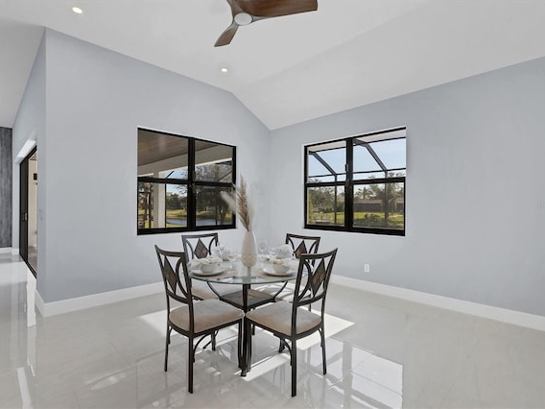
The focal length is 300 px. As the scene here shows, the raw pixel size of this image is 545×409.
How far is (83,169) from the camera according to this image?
356 cm

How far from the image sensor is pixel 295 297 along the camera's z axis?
2066 millimetres

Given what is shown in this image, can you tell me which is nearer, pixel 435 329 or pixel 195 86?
pixel 435 329

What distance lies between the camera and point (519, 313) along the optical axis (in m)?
3.25

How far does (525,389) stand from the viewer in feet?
6.98

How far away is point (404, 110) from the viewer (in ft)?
13.4

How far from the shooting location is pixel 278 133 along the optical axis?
18.7ft

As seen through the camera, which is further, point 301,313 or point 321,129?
point 321,129

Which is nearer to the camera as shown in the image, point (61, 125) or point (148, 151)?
point (61, 125)

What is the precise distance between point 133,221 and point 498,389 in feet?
13.4

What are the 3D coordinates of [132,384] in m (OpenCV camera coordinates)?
(-0.99, 1.27, 2.08)

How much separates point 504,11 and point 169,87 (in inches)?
156

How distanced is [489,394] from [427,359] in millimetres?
478

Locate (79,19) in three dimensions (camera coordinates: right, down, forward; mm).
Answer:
(-2065, -1973, 3121)

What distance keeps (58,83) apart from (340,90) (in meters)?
3.62

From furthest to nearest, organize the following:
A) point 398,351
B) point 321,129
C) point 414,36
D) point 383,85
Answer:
point 321,129, point 383,85, point 414,36, point 398,351

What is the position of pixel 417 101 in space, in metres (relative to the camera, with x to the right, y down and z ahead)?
(1.91, -1.36, 3.97)

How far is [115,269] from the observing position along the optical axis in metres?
3.81

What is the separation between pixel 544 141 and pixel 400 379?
283 centimetres

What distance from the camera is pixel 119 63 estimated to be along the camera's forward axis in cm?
384

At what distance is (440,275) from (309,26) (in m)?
3.33

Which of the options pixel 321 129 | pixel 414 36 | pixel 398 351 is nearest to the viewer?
pixel 398 351

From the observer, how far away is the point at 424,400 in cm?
199
